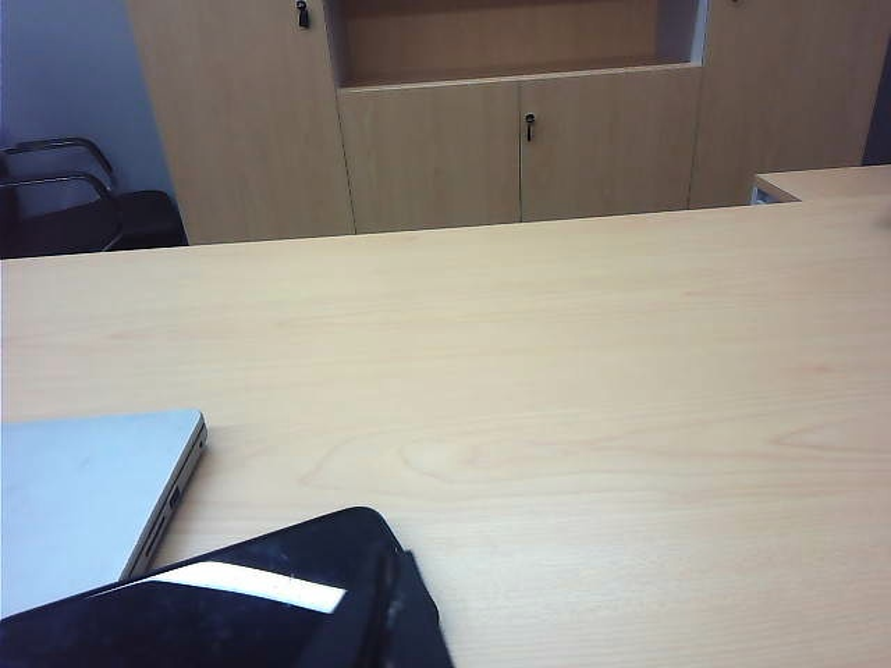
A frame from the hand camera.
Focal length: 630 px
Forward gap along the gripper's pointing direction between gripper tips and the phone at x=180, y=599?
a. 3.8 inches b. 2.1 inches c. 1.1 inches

a.

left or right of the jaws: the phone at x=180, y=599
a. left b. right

a.

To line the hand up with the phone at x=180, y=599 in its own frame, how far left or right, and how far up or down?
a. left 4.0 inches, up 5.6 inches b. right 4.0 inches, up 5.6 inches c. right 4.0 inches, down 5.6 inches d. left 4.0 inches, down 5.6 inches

d.

